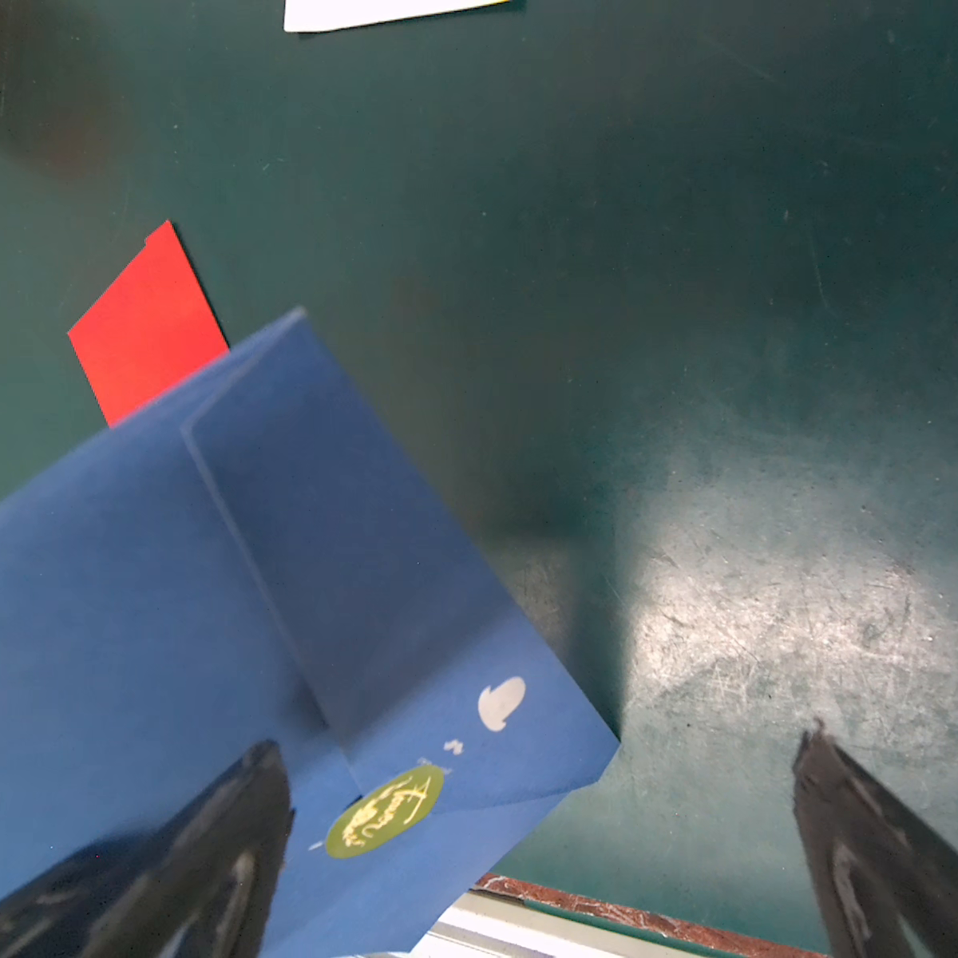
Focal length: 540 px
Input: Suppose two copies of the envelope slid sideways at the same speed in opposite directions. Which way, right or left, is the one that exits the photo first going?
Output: left
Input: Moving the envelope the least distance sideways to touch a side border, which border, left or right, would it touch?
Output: left
